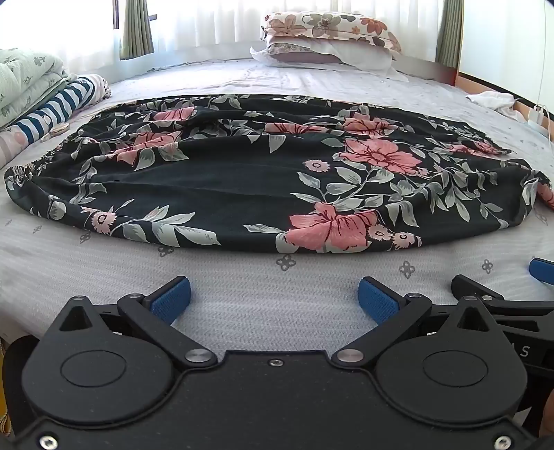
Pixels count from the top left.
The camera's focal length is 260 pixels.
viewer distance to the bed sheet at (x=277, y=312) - 5 inches
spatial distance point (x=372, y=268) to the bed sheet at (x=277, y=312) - 3 inches
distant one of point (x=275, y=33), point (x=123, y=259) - Point (x=275, y=33)
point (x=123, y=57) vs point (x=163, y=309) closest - Point (x=163, y=309)
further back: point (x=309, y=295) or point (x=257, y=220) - Point (x=257, y=220)
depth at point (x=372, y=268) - 6 inches
